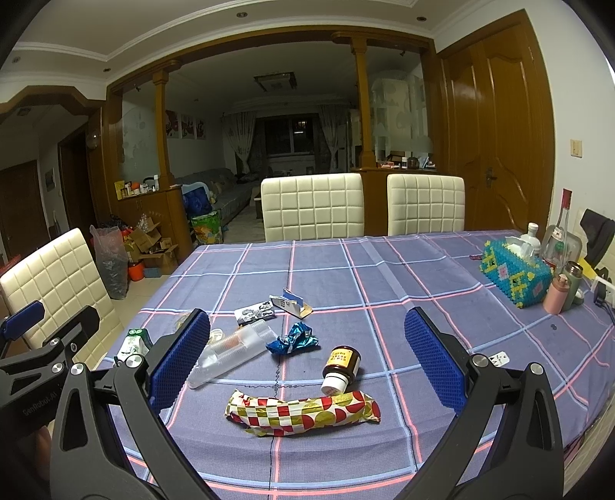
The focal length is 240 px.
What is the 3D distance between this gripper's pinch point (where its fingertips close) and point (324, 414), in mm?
175

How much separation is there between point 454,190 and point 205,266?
1020 millimetres

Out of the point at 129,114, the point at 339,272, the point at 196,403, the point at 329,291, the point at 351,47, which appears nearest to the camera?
the point at 196,403

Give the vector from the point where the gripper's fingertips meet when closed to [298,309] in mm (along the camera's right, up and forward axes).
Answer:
(-16, -78, 295)

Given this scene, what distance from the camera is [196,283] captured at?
0.57m

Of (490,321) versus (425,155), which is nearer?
(490,321)

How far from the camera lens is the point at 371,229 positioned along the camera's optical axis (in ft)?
7.16

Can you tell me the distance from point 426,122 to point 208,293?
8.489 ft

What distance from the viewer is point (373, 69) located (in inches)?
99.55

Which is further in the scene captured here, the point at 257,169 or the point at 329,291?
the point at 257,169

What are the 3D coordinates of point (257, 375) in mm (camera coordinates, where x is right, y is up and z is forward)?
(-73, -192, 309)

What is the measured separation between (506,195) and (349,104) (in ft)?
14.84

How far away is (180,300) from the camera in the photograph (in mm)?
494

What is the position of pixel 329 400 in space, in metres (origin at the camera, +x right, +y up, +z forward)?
(0.026, -0.176, 0.229)

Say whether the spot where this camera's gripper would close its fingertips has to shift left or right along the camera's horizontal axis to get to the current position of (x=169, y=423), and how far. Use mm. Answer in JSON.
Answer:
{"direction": "left", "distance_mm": 187}

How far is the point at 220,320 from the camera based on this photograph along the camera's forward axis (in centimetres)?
42.9

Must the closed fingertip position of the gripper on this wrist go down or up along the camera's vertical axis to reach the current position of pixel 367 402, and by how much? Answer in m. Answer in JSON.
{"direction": "down", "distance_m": 0.148}

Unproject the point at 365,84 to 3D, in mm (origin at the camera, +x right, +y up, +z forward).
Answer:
(540, 1508, 1778)

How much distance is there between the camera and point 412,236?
0.78 m

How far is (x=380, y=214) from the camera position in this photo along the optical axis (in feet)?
6.98

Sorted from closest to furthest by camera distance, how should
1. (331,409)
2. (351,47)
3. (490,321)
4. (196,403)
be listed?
(331,409) → (196,403) → (490,321) → (351,47)

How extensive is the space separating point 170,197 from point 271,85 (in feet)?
9.74

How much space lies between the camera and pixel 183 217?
2.31m

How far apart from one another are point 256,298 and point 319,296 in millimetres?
135

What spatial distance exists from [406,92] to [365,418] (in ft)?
9.47

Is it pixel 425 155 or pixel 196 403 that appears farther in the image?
pixel 425 155

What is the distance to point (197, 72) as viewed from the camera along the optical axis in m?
2.48
